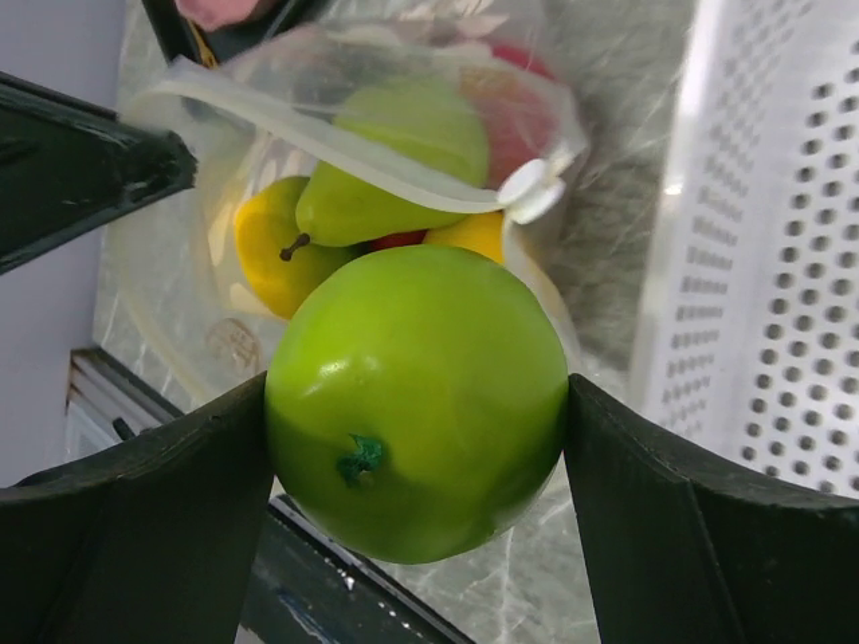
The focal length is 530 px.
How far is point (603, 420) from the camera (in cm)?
10.6
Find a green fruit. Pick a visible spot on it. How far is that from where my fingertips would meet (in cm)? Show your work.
Where the fingertips would meet: pixel (420, 384), depth: about 14.9 cm
Green fruit: pixel (416, 385), depth: about 10.5 cm
Ahead = object depth - fingertip depth = 10.5 - 14.9 = -4.4 cm
Right of the fingertips: about 0.1 cm
Down from the fingertips: about -0.5 cm
Straight-line distance = sqrt(ahead^2 + right^2 + down^2) = sqrt((-4.4)^2 + 0.1^2 + (-0.5)^2) = 4.4 cm
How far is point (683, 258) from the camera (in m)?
0.199
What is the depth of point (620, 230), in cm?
28.5
